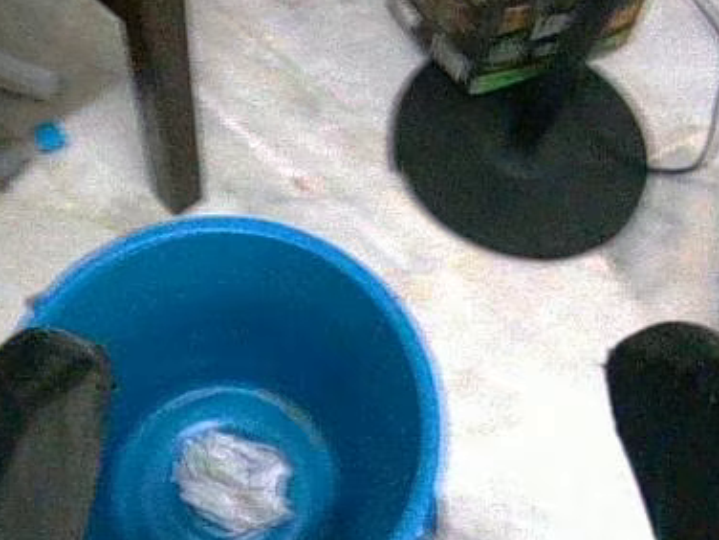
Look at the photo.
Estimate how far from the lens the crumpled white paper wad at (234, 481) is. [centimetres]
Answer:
66.7
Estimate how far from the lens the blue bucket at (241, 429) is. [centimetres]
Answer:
70.8
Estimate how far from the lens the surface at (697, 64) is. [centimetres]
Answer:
98.8
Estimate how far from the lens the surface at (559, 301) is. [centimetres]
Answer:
81.8
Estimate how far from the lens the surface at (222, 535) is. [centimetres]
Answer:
66.5
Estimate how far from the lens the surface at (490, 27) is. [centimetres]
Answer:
82.2
